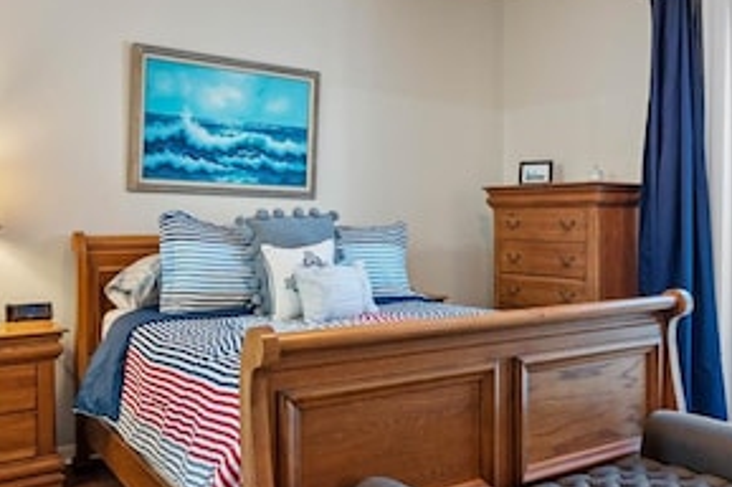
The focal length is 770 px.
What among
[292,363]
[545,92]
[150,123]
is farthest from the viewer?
[545,92]

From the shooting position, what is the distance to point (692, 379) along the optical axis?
361cm

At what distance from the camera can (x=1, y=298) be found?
11.7ft

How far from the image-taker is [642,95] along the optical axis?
408cm

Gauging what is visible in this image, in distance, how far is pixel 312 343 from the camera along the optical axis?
1896mm

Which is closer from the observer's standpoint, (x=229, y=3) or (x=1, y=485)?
(x=1, y=485)

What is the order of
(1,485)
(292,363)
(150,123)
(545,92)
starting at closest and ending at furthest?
(292,363) < (1,485) < (150,123) < (545,92)

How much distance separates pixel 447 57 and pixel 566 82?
2.55 ft

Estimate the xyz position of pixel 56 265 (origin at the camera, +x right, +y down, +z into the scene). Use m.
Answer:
(-1.40, 0.09, 3.69)

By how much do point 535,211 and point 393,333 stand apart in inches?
89.5

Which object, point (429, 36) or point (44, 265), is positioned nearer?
point (44, 265)

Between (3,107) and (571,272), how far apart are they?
2785 millimetres

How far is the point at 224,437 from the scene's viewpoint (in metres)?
2.10

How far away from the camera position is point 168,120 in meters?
3.92

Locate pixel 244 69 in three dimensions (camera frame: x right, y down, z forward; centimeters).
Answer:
(-62, -92, 410)

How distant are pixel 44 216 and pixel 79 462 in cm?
113

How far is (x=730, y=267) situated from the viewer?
3583 millimetres

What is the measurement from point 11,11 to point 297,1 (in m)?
1.43

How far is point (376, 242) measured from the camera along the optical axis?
12.6ft

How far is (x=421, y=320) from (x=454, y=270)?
288 centimetres

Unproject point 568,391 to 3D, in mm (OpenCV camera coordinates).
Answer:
(657, 475, 2426)

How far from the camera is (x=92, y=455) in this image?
3674mm

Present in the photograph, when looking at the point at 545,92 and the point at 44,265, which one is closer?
the point at 44,265
